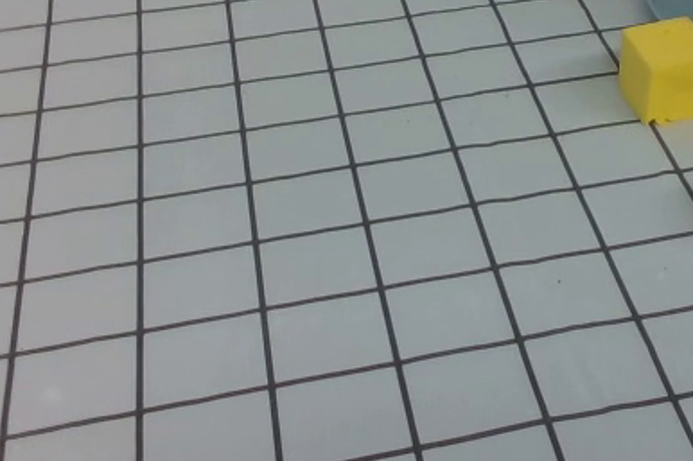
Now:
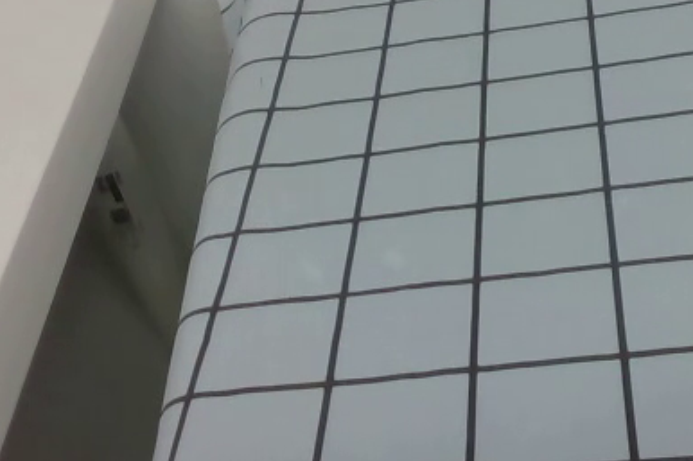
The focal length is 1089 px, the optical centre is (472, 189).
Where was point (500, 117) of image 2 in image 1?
[157, 238]
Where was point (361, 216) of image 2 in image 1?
[17, 350]
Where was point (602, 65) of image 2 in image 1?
[255, 181]
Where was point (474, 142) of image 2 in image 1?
[132, 265]
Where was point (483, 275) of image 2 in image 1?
[146, 406]
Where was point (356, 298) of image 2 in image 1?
[16, 441]
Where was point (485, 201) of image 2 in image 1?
[146, 328]
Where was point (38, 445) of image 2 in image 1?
out of view
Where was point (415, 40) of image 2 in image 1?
[66, 153]
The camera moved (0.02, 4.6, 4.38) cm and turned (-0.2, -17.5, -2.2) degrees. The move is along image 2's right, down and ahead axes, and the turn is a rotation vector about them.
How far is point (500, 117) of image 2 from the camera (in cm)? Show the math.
Same point in image 1: (157, 238)
Lens distortion: small
With the camera's turn undone = (157, 238) rotated by (0.2, 17.5, 2.2) degrees = (496, 227)
Shift in y = 227 - 117 = 110 px
Pixels from centre = 227 - 189 = 38 px
Depth = (focal length * move down - pixels from centre * move ahead) / shift = (1089 * 4.6 - 38 * 4.38) / 110 = (5009.4 - 166.44) / 110 = 4842.96 / 110 = 44.0 cm
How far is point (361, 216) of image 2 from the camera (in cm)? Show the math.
Same point in image 1: (17, 350)
Lens distortion: small
With the camera's turn undone = (17, 350) rotated by (0.2, 17.5, 2.2) degrees = (368, 324)
Shift in y = 324 - 216 = 108 px
Pixels from centre = 324 - 189 = 135 px
Depth = (focal length * move down - pixels from centre * move ahead) / shift = (1089 * 4.6 - 135 * 4.38) / 108 = (5009.4 - 591.3) / 108 = 4418.1 / 108 = 40.9 cm
